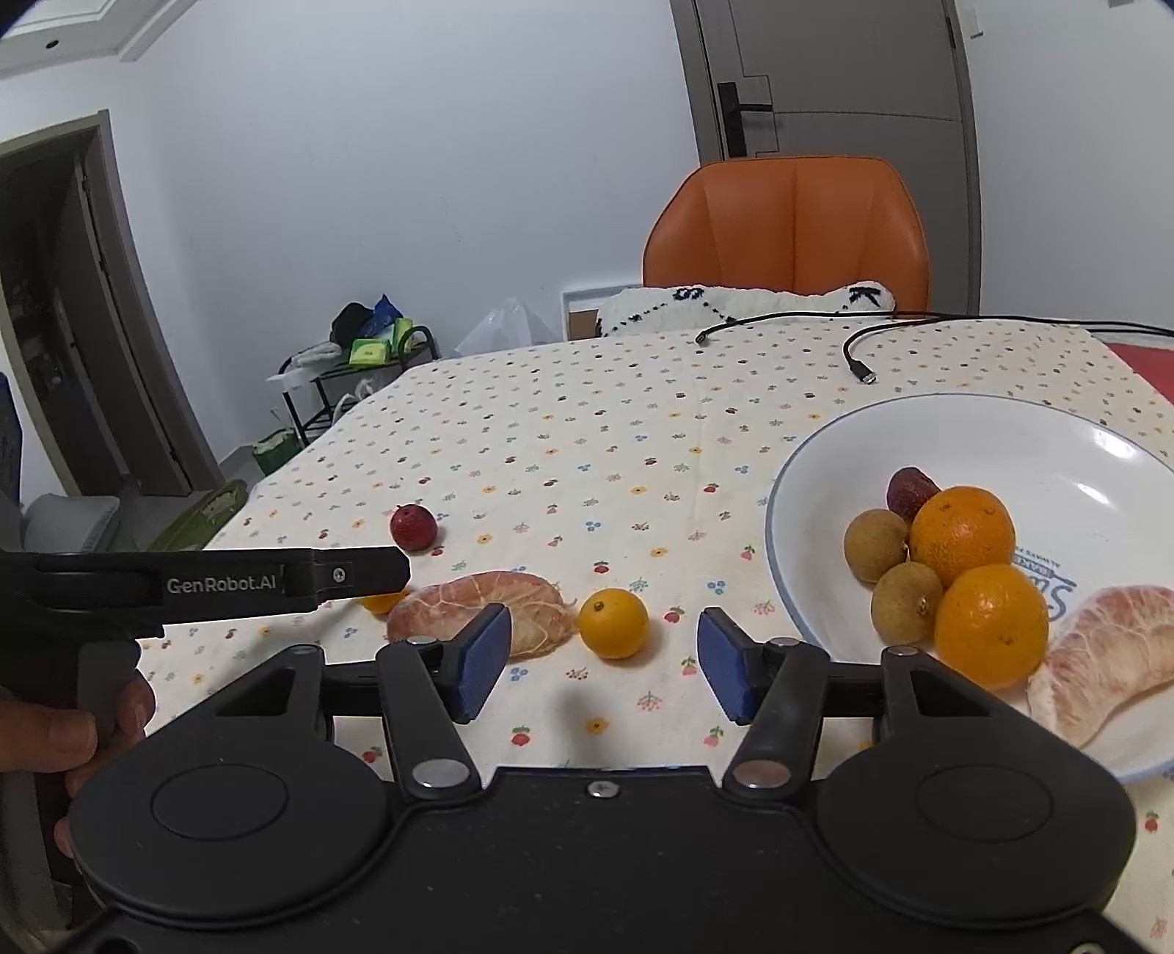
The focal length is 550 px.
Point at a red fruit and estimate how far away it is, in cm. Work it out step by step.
Pixel: (413, 528)
Endpoints: (413, 504), (413, 550)
Apparent size = 550 - 504 = 46 px
Real size ≈ 2.4 cm
Depth = focal length · real size / apparent size = 550 · 2.4 / 46 = 28.7 cm
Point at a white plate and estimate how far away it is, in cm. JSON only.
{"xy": [1057, 492], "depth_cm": 19.5}
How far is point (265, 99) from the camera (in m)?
1.431
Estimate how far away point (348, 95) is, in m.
1.423
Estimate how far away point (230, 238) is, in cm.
178.8
